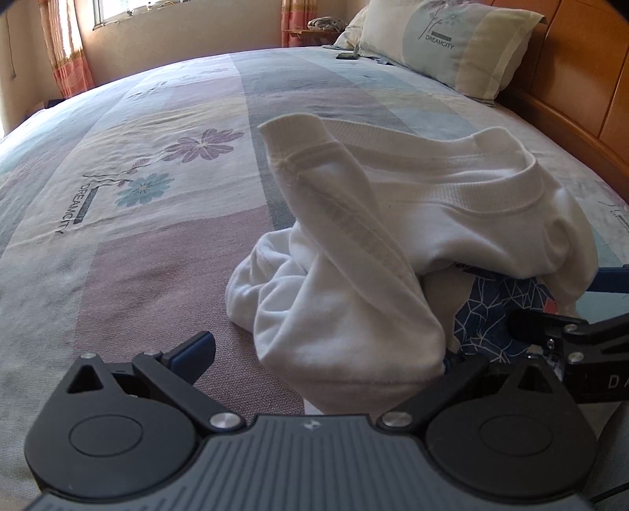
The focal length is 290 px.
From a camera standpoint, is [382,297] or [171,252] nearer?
[382,297]

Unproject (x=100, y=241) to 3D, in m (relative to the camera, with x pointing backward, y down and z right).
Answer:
(-0.233, -0.022, -0.206)

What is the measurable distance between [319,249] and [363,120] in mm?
382

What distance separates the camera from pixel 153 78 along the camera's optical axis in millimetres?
782

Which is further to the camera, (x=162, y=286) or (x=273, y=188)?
(x=273, y=188)

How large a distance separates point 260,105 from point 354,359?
1.573 ft

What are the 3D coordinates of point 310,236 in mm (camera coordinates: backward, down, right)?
(-108, -11, 0)

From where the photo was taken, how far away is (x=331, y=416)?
0.204 feet

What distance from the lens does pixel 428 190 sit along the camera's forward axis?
0.131m

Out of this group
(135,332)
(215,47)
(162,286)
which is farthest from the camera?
(215,47)

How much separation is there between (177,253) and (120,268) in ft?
0.180

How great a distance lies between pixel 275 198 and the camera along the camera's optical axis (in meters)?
0.271

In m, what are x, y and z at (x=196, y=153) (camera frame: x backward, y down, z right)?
(-0.340, -0.144, -0.149)

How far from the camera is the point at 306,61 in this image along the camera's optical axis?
2.672 feet

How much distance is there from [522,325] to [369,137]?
0.129 meters

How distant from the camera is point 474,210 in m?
0.123

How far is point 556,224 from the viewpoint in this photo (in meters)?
0.120

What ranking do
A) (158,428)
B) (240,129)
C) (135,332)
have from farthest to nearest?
(240,129) > (135,332) > (158,428)

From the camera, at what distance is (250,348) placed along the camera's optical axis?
172 mm

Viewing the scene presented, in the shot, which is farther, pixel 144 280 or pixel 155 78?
pixel 155 78

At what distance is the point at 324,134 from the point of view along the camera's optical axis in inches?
4.12

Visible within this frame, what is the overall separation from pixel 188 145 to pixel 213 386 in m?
0.333
